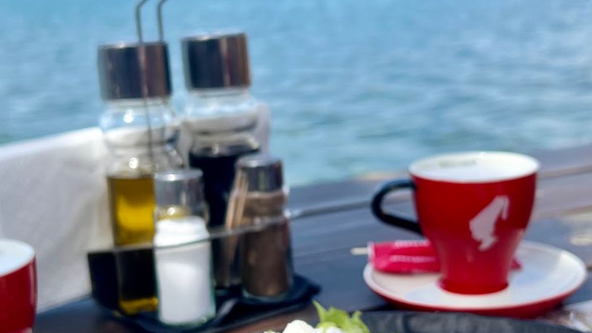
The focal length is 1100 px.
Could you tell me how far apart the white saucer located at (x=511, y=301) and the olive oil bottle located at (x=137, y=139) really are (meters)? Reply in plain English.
~0.243 metres
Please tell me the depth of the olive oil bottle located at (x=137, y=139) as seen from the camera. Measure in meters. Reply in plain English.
It's 0.666 metres away.
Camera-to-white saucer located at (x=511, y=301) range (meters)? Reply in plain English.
It's about 0.603 metres away.
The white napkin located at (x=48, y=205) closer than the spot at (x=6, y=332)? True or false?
false
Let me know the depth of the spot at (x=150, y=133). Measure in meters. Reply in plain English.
About 0.663 metres.
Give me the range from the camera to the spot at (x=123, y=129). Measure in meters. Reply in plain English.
About 0.669 metres from the camera.
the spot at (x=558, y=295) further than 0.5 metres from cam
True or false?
true
